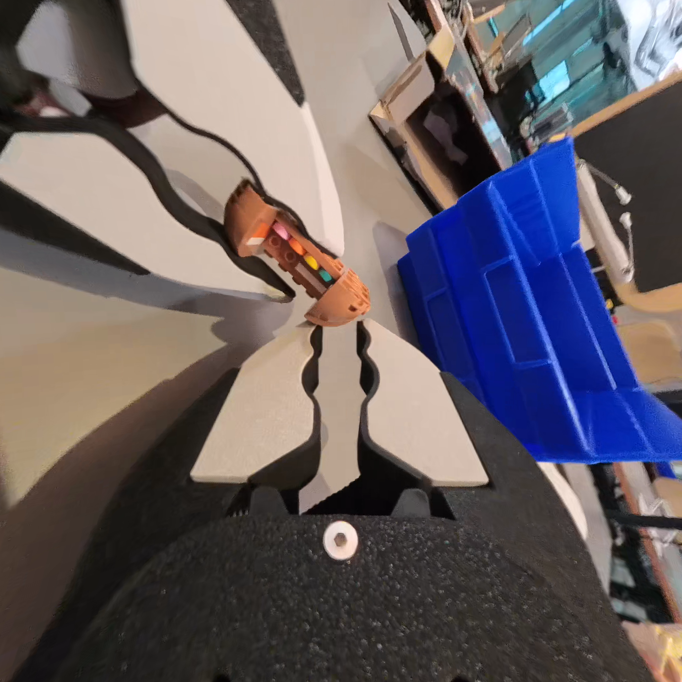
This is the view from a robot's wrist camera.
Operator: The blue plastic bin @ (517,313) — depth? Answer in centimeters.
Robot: 20.1
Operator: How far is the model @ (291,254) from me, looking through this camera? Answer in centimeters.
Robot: 11.6
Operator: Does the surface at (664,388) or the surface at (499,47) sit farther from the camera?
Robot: surface at (499,47)
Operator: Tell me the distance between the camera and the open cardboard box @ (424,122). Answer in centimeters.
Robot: 49.1
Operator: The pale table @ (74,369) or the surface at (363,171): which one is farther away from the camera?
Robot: surface at (363,171)
